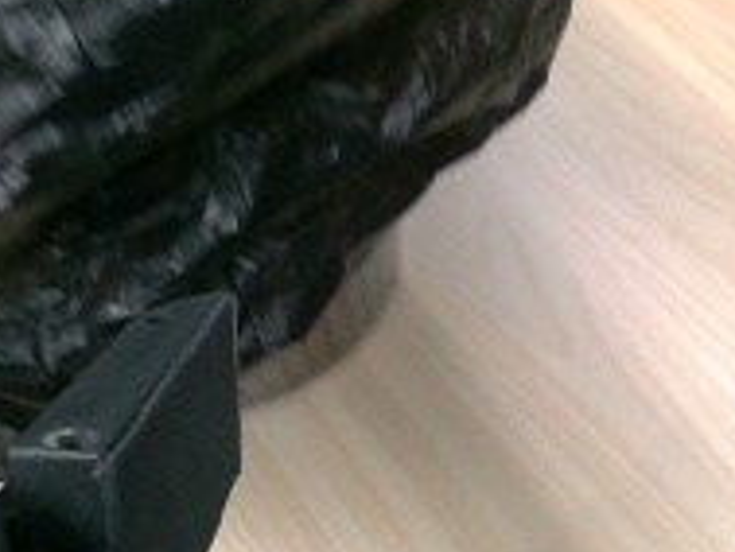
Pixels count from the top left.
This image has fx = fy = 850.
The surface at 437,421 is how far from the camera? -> 36.4 centimeters
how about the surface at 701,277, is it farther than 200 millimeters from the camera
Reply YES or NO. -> YES
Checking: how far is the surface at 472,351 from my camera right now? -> 37.6 centimeters
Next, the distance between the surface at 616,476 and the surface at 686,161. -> 16.2 centimeters
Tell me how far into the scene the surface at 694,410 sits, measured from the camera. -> 35.4 centimeters
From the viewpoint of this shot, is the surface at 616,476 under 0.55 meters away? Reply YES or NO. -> YES
